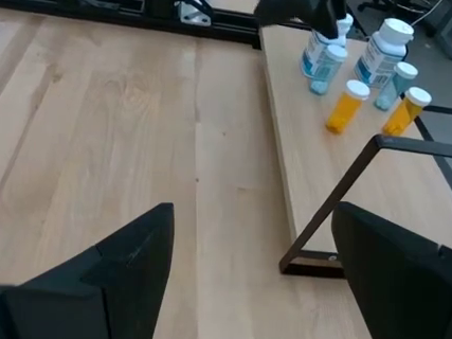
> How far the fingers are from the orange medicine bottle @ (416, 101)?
348 millimeters
